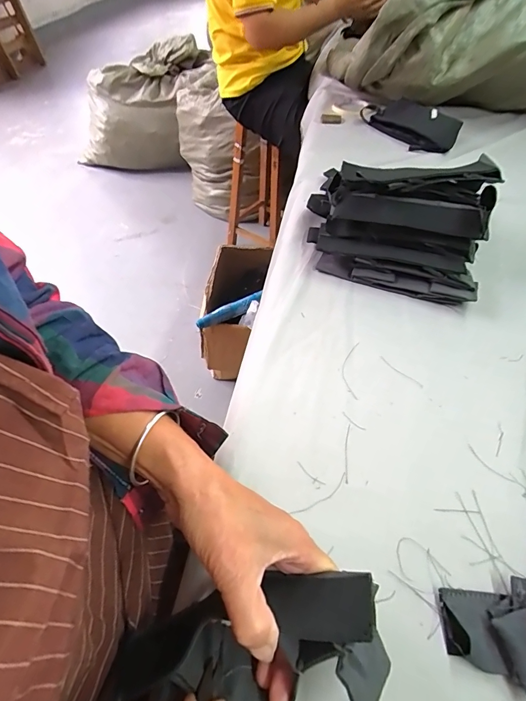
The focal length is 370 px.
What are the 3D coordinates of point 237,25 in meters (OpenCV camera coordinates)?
(-0.071, -0.922, 1.059)

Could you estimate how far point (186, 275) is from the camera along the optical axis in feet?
5.283

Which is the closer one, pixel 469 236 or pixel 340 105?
pixel 469 236

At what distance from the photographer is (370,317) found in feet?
1.466

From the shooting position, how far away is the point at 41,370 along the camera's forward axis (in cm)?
15.7

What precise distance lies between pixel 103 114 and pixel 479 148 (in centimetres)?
204.8

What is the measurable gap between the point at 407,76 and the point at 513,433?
2.757 ft

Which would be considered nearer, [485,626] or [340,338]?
[485,626]

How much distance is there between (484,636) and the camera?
0.252m

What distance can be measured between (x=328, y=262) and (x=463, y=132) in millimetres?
541

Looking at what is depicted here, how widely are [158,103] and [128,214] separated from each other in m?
0.686

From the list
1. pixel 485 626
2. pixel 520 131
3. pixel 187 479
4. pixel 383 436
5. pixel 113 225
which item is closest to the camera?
pixel 187 479

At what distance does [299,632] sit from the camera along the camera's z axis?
0.659 feet

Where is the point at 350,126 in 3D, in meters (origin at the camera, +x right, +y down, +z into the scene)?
(0.201, -0.510, 0.853)

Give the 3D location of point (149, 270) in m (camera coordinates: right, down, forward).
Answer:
(-0.509, -0.361, 1.674)

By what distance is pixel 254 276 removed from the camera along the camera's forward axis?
1421 mm

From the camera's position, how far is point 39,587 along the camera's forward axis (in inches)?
5.68

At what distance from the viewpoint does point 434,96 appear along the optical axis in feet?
2.867

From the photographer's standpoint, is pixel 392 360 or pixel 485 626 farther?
pixel 392 360

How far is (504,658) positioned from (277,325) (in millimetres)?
334

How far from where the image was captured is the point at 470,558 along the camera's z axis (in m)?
0.287

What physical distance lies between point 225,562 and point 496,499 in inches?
9.69

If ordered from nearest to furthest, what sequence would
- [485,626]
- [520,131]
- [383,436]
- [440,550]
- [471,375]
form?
[485,626]
[440,550]
[383,436]
[471,375]
[520,131]
